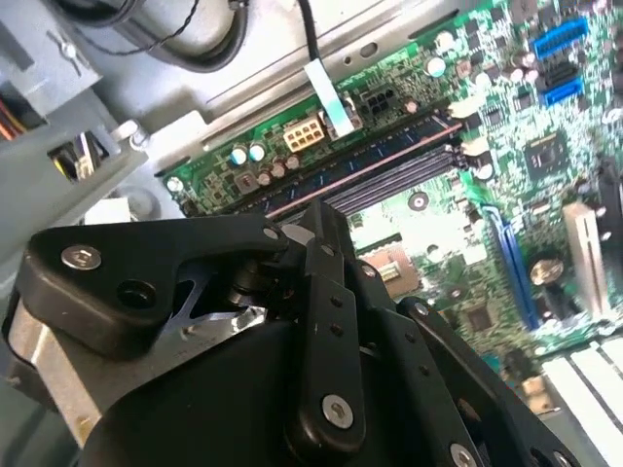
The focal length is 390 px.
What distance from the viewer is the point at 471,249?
0.238m

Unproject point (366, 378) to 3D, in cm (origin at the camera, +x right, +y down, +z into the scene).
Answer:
(1.2, 3.1, 8.1)

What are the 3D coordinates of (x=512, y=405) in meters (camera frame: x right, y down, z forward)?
(0.047, 0.040, 0.088)

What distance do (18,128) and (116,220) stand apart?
61 mm

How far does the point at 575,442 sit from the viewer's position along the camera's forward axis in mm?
235

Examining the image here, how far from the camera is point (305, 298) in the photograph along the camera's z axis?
9.0cm

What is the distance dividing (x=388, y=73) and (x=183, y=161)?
0.119 metres

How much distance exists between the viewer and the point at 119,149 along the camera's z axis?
0.196m

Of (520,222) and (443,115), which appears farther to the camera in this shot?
(520,222)

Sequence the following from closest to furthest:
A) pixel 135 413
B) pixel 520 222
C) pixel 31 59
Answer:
pixel 135 413
pixel 31 59
pixel 520 222

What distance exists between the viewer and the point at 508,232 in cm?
22.0

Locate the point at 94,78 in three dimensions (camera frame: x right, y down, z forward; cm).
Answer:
(-8.4, -6.0, 14.8)

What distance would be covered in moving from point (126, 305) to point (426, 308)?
86 millimetres

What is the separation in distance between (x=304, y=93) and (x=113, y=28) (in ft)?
0.309

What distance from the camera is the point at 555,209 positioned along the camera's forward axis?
22.5 centimetres

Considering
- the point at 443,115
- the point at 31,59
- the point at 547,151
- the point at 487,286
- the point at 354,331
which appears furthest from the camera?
the point at 487,286

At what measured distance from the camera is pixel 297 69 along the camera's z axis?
198mm

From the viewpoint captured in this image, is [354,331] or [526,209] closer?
[354,331]

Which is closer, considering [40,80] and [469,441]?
[469,441]

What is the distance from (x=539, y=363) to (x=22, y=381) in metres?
0.314

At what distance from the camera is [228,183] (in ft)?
0.707

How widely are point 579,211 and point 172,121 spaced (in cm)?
23.2

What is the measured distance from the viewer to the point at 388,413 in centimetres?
7.4
